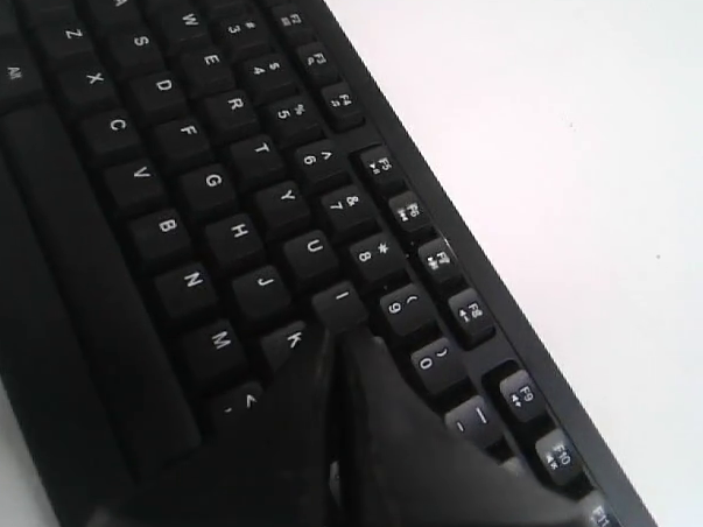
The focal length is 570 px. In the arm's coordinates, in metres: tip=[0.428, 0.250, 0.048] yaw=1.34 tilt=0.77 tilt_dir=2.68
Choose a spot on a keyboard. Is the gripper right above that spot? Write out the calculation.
Keyboard: pixel (194, 181)
Where the gripper would land: (296, 418)
Error right in the picture: about -0.035 m
Error up in the picture: about 0.070 m
Picture right, in the arm's axes = (cos(yaw), sin(yaw)) = (cos(1.34), sin(1.34)) = (0.229, 0.973)
Picture up, in the arm's axes = (-sin(yaw), cos(yaw)) = (-0.973, 0.229)
Move = error right * picture right + error up * picture up = -0.035 * (0.229, 0.973) + 0.070 * (-0.973, 0.229) = (-0.076, -0.018) m
New position = tip + move = (0.428, 0.250) + (-0.076, -0.018) = (0.352, 0.232) m
Length of the move = sqrt((-0.076)^2 + (-0.018)^2) = 0.078 m
Lined up (within 0.02 m)? 0.078 >= 0.02, so no
